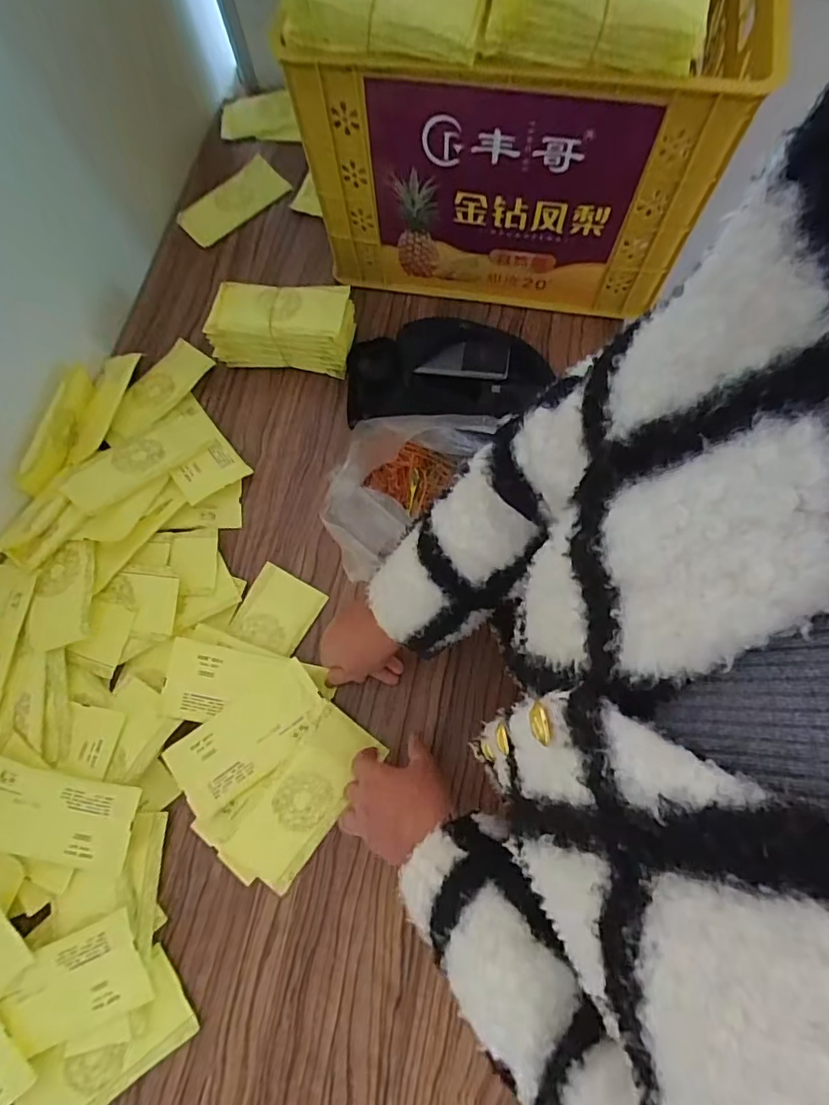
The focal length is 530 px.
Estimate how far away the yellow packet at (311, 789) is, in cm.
55.6
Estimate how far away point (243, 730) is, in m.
0.565
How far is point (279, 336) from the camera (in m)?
0.656
